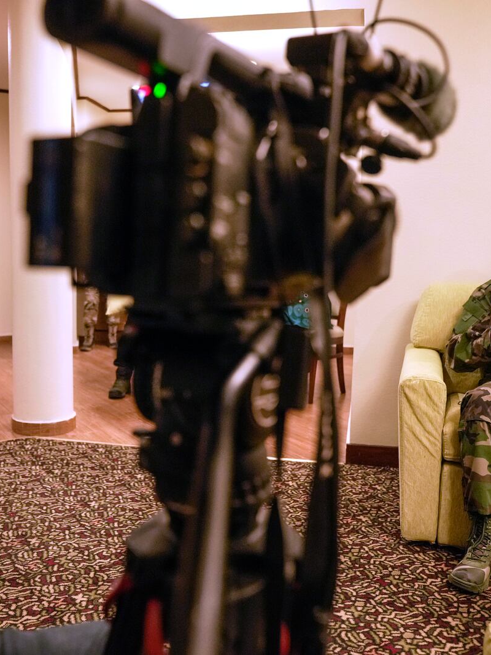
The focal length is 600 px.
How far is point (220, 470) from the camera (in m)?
0.526
